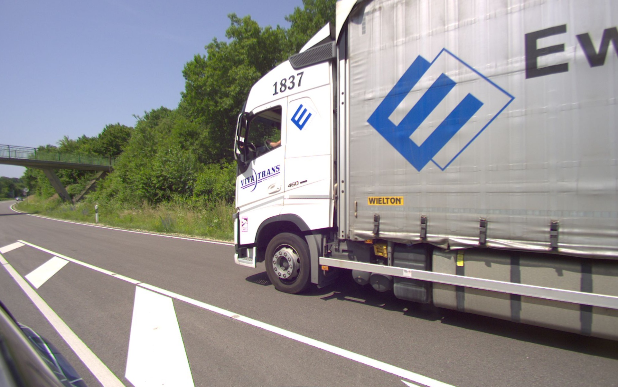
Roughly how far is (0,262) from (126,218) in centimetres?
1355

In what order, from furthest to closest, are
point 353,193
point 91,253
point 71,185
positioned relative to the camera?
point 71,185 → point 91,253 → point 353,193

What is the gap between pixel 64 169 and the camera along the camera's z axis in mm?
39341

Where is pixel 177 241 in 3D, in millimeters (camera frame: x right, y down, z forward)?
(-4348, 1621, 10990)

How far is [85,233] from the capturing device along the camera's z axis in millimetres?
13923

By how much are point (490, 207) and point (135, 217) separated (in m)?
21.1

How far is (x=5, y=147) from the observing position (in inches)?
1290

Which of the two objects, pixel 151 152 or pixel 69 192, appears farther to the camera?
pixel 69 192

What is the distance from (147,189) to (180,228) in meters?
11.6

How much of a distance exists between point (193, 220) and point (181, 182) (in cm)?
777

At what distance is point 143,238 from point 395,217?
36.3 feet

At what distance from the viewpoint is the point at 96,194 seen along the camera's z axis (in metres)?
34.6

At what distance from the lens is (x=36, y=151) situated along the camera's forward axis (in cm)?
3548

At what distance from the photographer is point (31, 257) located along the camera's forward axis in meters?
8.28

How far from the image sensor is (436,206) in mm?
3575

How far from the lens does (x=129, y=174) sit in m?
24.6

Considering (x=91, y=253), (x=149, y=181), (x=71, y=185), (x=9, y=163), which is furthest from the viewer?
(x=71, y=185)

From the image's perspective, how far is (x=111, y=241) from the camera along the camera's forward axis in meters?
11.2

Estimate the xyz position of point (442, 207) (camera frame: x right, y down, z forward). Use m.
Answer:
(1.53, 0.17, 3.56)

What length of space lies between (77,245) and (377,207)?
1035 cm

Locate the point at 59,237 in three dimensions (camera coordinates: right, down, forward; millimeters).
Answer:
(-9509, 1709, 12495)

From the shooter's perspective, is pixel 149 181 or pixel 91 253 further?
pixel 149 181

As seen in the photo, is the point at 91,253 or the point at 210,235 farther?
the point at 210,235
